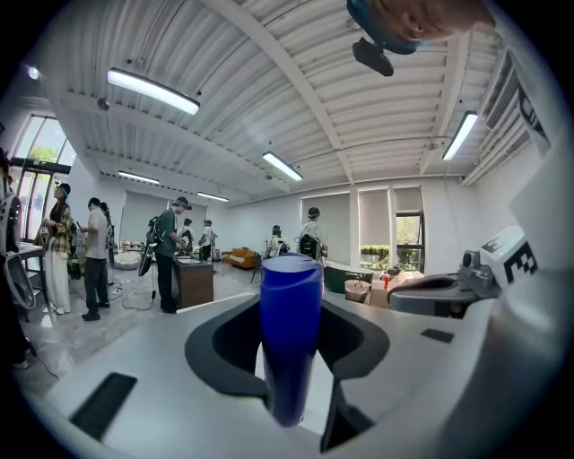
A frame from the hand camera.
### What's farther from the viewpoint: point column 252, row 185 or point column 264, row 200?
point column 264, row 200

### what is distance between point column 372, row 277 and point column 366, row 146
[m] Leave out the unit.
2.74

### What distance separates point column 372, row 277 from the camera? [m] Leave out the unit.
2.62

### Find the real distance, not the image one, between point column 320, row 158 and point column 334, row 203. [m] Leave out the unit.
1.52

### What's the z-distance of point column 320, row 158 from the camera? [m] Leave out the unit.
2.71

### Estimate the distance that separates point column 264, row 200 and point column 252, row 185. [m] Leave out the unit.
1.06

